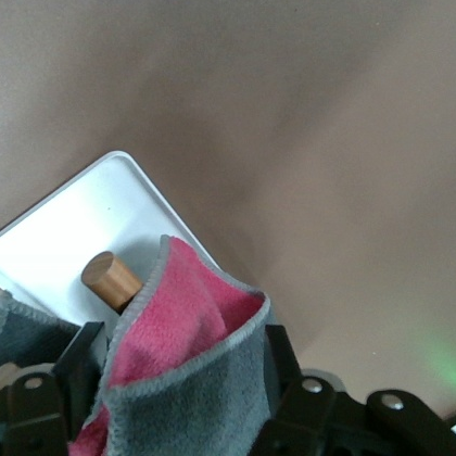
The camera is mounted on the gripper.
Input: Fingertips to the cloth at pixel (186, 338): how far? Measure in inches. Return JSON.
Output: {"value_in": 0.3}
